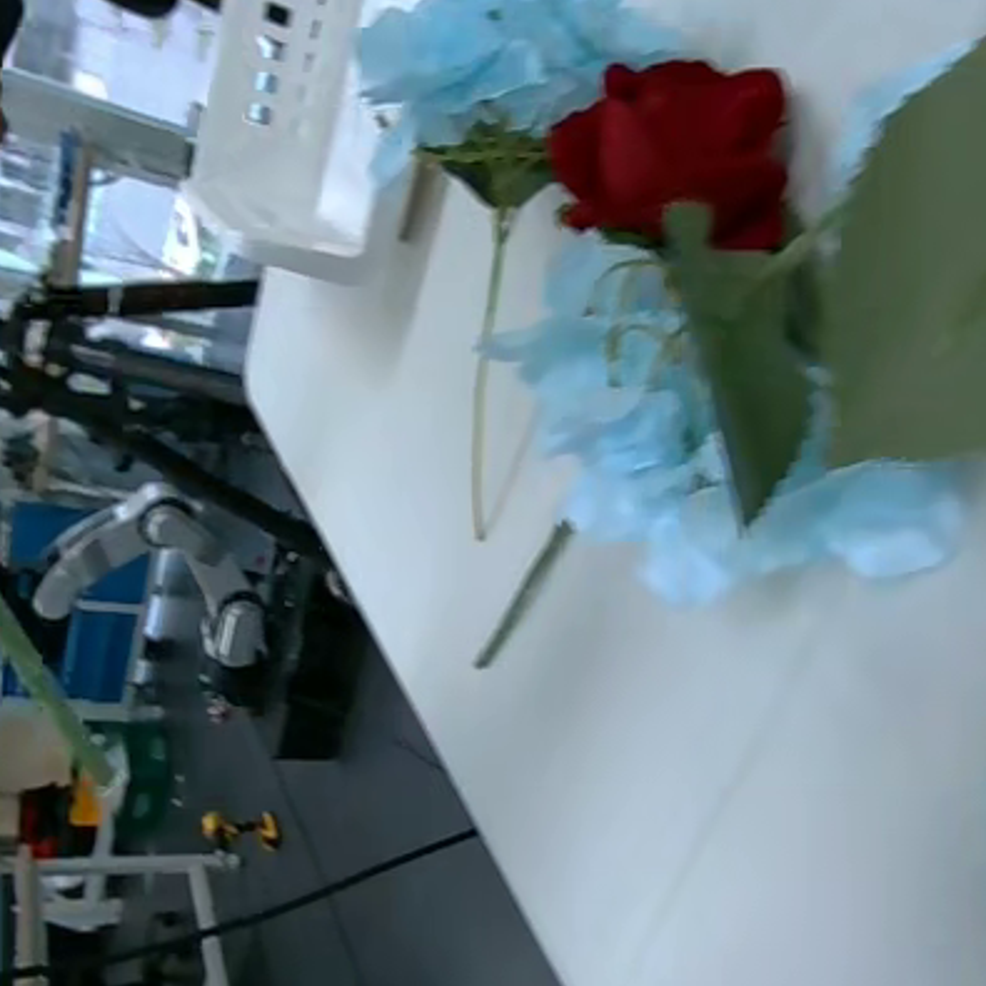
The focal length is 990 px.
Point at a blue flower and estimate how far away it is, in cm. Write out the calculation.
Location: (535, 41)
Edge pixels: (362, 84), (626, 7)
Apparent size = √((626 − 362)² + (84 − 7)²) = 275 px
Actual size ≈ 11.5 cm
Depth = focal length × actual size ÷ apparent size = 990 × 11.5 ÷ 275 = 41.4 cm
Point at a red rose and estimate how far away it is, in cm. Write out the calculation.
Location: (652, 141)
Edge pixels: (549, 142), (781, 160)
Apparent size = √((781 − 549)² + (160 − 142)²) = 233 px
Actual size ≈ 8.7 cm
Depth = focal length × actual size ÷ apparent size = 990 × 8.7 ÷ 233 = 37.0 cm
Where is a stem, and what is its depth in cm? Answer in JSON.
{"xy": [540, 580], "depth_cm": 50.4}
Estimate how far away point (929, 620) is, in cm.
30.0
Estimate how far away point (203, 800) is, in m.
4.170
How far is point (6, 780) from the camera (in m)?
5.348
